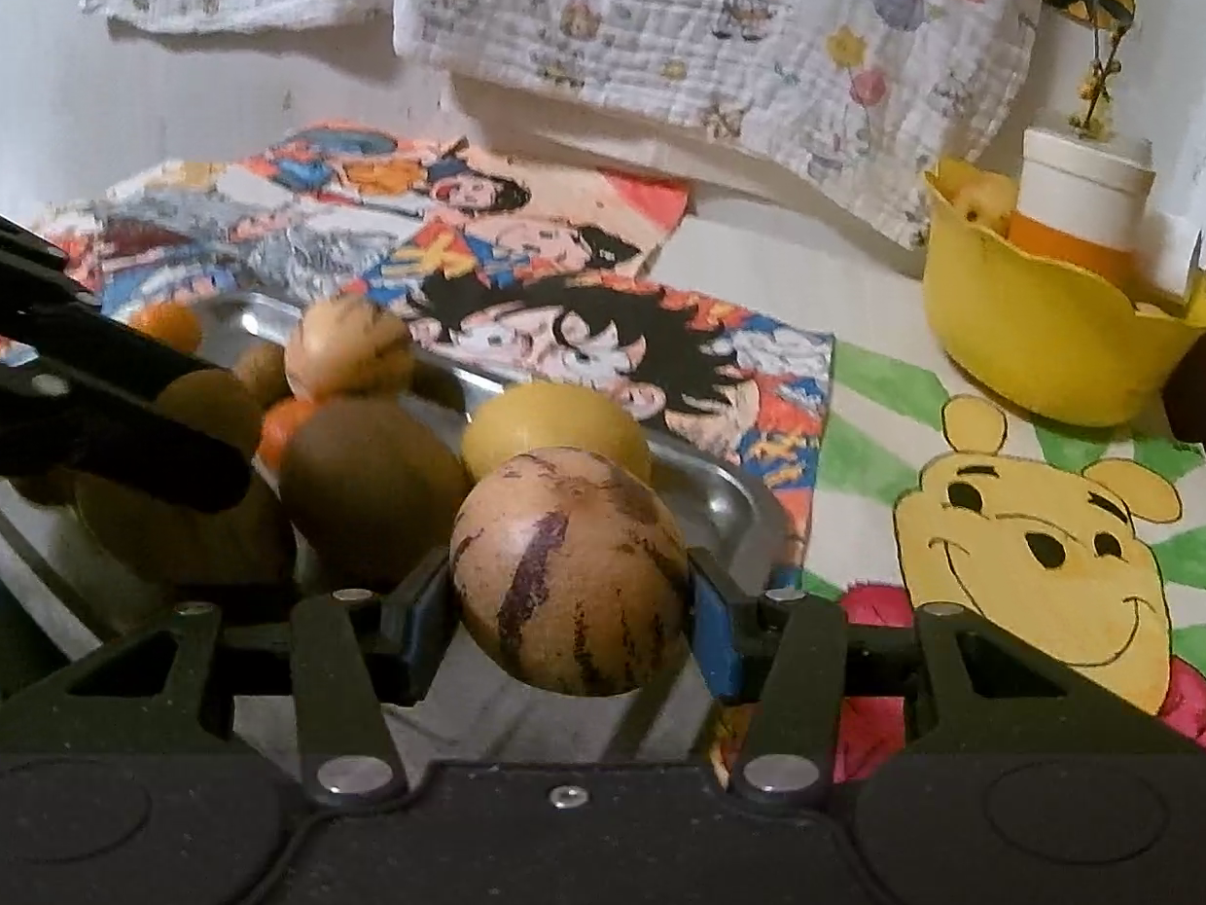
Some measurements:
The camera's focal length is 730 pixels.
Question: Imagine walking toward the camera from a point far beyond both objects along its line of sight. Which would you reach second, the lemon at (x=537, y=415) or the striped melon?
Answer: The striped melon.

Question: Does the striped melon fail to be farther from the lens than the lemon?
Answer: Yes.

